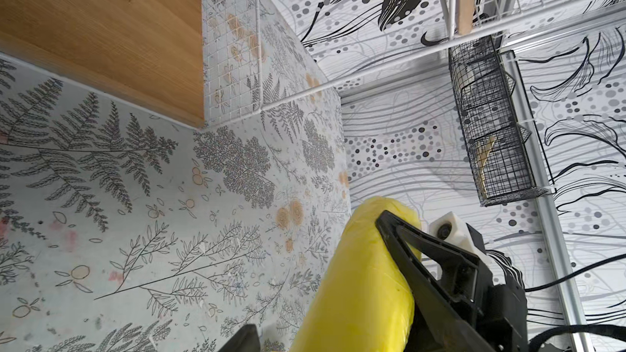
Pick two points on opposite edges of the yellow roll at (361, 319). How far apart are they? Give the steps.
Actual span ~ 4.8 cm
Edge pixels: (314, 298), (406, 340)
Span in the image = sqrt((406 - 314)**2 + (340 - 298)**2) = 101 px
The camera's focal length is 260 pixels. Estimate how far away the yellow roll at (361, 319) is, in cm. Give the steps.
Distance from the camera = focal length * actual span / span in the image = 260 * 4.8 / 101 = 12.4 cm
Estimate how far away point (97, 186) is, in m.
0.17
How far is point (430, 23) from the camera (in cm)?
58.0
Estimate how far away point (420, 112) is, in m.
0.72
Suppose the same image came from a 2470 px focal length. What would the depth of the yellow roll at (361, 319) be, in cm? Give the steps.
Distance from the camera = focal length * actual span / span in the image = 2470 * 4.8 / 101 = 117.4 cm
